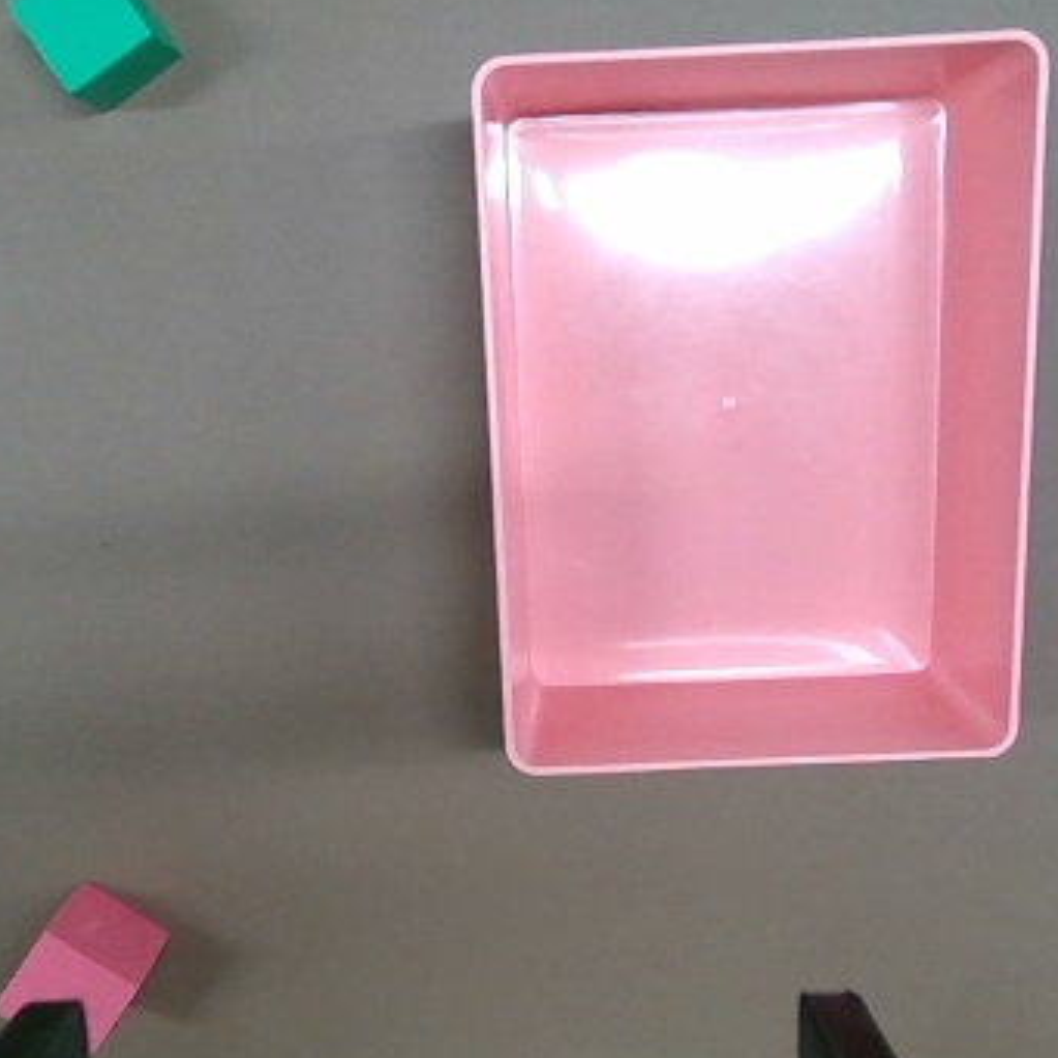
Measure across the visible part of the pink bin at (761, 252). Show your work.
Real span ≈ 25.6 cm
Edges: (490, 414), (1032, 392)
Apparent span = √((1032 - 490)² + (414 - 392)²) = 542 px
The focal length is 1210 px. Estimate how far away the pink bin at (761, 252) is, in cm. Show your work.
Depth = focal length · real span / apparent span = 1210 · 25.6 / 542 = 57.2 cm
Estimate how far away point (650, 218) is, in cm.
60.6
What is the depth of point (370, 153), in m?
0.603
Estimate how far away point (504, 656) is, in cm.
56.6
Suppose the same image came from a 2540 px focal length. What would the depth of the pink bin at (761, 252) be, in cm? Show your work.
Depth = focal length · real span / apparent span = 2540 · 25.6 / 542 = 120.0 cm
